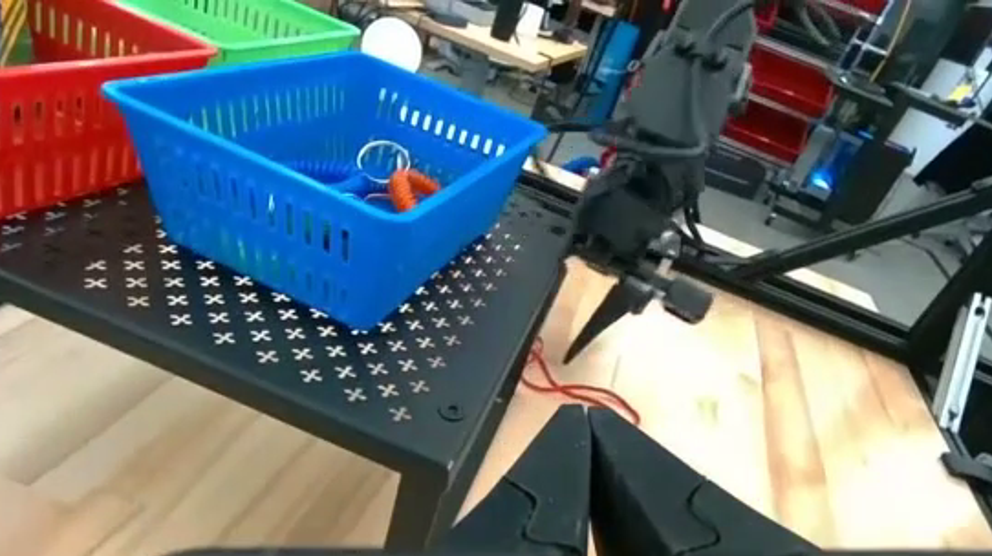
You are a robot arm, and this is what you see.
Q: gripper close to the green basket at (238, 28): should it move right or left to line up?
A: Left
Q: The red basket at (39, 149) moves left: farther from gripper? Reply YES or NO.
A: YES
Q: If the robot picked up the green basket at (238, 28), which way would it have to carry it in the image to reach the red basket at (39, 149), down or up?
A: Down
